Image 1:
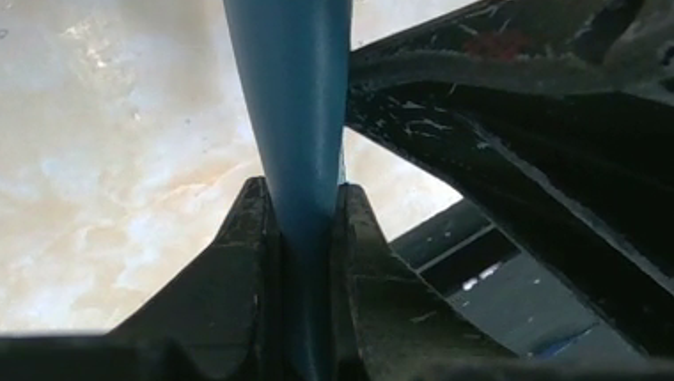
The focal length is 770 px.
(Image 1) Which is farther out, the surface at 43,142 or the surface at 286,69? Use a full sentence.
Seen from the camera, of the surface at 43,142 and the surface at 286,69 the further one is the surface at 43,142.
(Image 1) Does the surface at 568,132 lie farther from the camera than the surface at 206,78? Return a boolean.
false
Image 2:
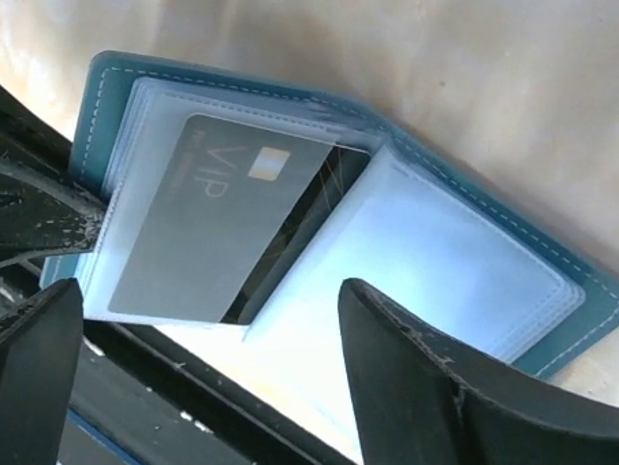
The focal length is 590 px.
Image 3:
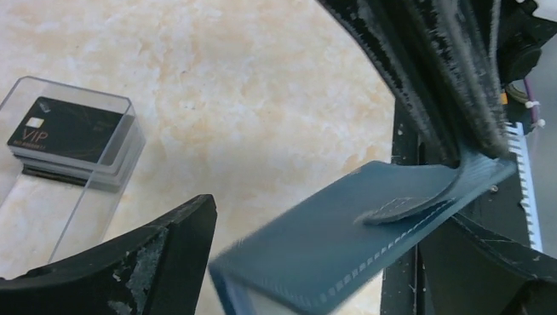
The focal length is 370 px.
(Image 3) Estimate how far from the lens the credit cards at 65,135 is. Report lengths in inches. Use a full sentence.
The estimated depth of the credit cards at 65,135 from the camera is 13.0 in.
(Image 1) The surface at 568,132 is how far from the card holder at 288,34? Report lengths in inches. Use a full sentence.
Taking depth into account, the card holder at 288,34 and the surface at 568,132 are 1.6 in apart.
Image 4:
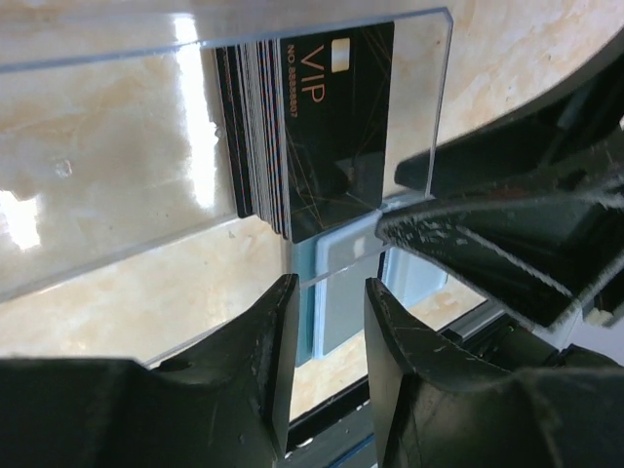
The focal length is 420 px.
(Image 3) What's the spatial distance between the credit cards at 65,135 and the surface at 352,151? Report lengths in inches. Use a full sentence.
The 3D distance between the credit cards at 65,135 and the surface at 352,151 comes to 10.7 in.
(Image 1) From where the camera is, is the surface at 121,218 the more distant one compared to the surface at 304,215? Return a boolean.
true
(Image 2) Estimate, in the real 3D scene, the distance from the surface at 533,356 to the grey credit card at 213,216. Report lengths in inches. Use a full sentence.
The straight-line distance between the surface at 533,356 and the grey credit card at 213,216 is 3.8 in.
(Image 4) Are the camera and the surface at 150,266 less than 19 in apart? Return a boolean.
true
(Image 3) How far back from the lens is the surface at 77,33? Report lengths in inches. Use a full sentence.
Along the camera's viewing axis, the surface at 77,33 is 17.4 in out.
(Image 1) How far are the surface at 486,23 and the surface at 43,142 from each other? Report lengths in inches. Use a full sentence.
The surface at 486,23 and the surface at 43,142 sit about 6.0 in from each other.
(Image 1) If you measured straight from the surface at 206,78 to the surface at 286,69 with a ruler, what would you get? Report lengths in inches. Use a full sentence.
The distance of the surface at 206,78 from the surface at 286,69 is about 5.1 in.
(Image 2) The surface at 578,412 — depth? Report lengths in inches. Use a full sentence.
The distance between the camera and the surface at 578,412 comes out to 3.0 in.
